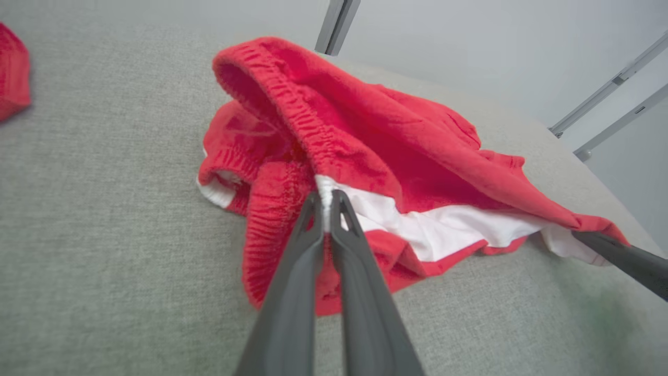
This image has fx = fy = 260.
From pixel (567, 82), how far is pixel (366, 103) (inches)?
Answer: 45.7 in
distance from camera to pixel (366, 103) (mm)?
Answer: 132 mm
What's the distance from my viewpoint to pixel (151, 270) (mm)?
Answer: 114 mm
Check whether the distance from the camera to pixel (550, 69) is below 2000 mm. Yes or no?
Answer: yes
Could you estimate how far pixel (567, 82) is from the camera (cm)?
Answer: 88.9 cm
